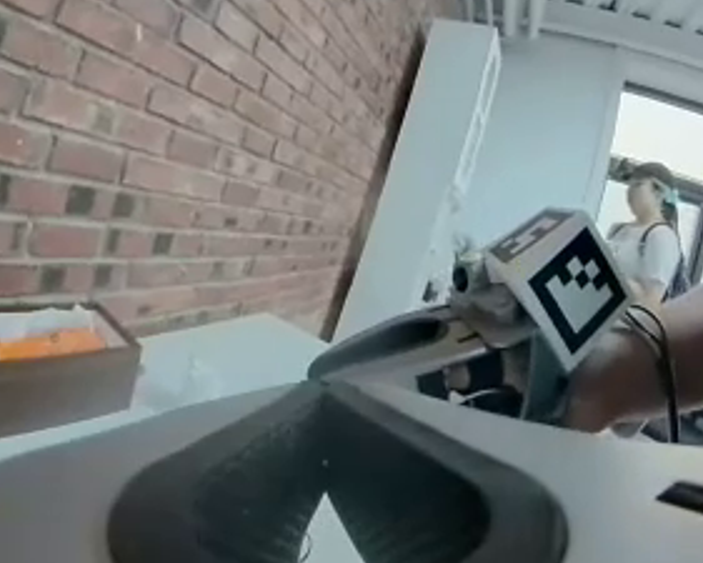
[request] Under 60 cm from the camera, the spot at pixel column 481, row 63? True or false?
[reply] false
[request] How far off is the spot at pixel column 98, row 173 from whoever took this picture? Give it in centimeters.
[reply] about 45.8 cm
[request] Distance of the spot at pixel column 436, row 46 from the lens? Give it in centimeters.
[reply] about 131.1 cm
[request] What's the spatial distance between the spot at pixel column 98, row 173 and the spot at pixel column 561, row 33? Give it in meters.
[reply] about 3.052 m
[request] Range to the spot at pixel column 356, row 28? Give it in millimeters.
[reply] about 927 mm
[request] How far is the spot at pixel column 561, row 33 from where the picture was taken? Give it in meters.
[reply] about 2.199 m
